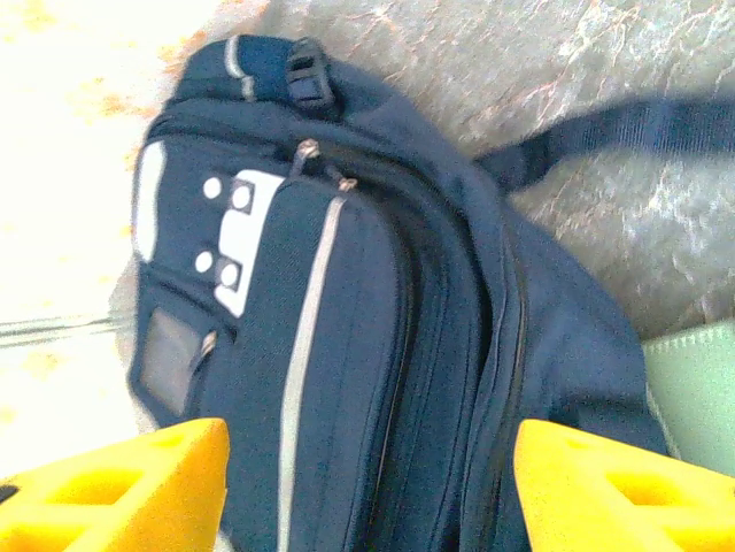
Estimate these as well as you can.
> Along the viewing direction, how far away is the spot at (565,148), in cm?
Approx. 20.7 cm
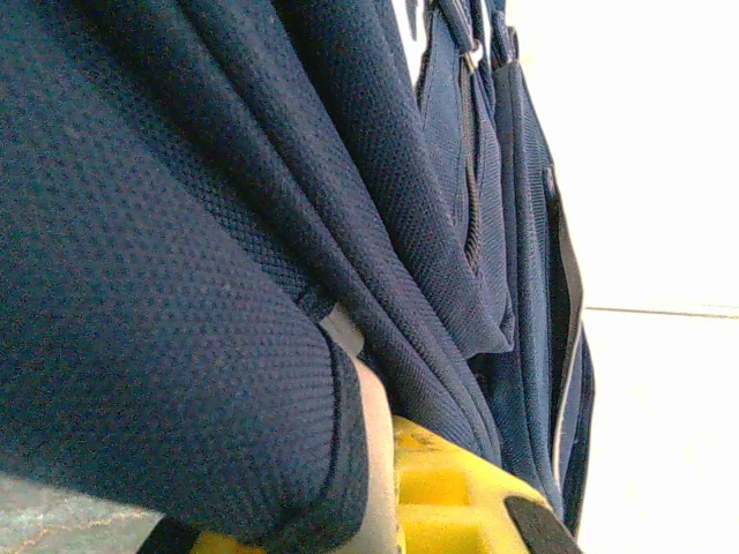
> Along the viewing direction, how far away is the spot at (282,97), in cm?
Approx. 6.8 cm
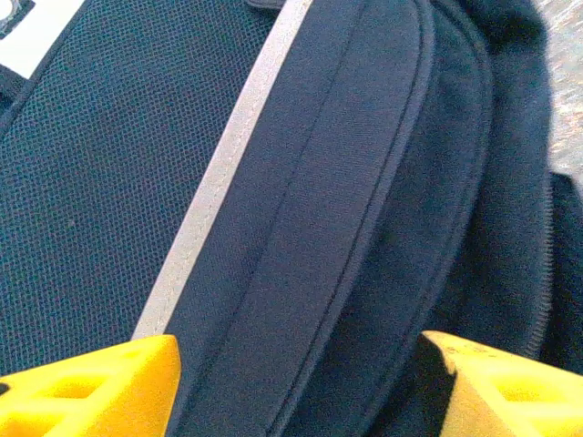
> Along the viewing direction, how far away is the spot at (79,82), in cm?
Approx. 14.9 cm
